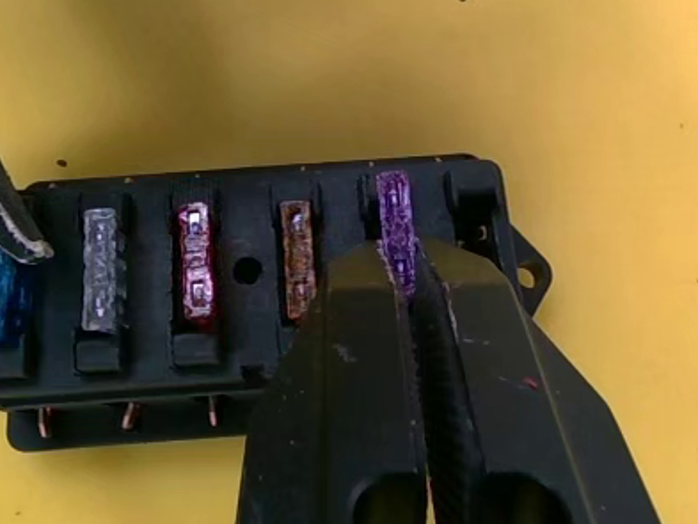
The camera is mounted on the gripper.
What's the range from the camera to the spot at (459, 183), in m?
0.123
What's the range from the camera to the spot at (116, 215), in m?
0.116
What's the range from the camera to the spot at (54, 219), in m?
0.120
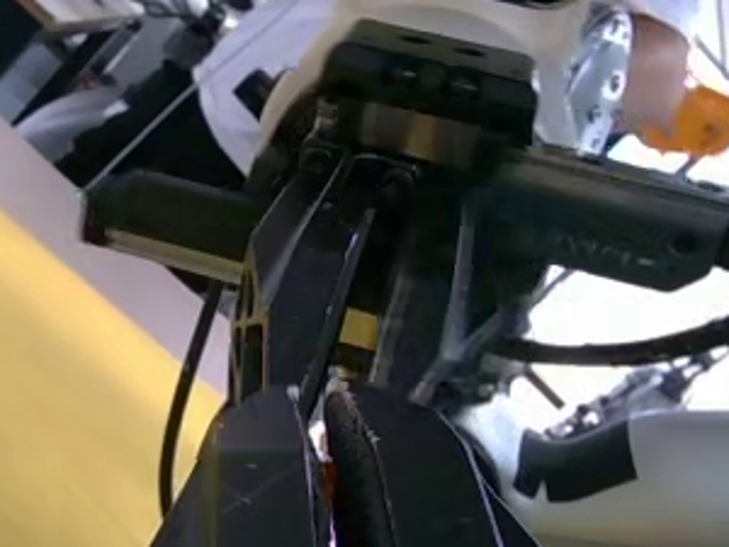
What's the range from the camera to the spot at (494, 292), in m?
0.176
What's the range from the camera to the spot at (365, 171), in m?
0.168
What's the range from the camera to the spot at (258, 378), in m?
0.124
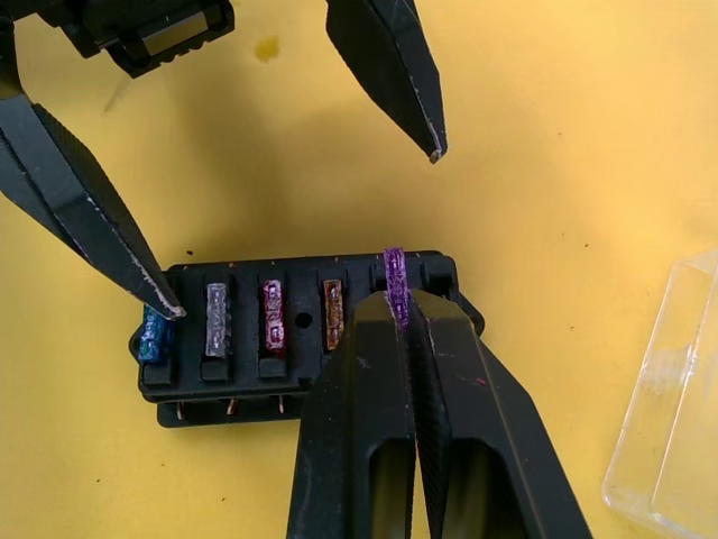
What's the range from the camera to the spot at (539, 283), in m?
0.156
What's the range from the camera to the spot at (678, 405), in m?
0.142
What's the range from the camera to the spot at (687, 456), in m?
0.137
